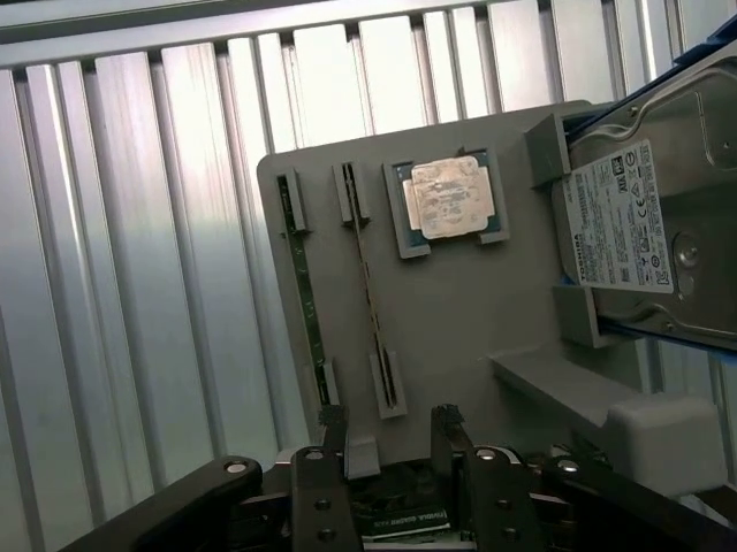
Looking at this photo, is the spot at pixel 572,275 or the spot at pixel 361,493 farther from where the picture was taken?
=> the spot at pixel 572,275
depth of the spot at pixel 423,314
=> 0.270 metres
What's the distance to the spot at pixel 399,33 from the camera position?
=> 0.274 metres
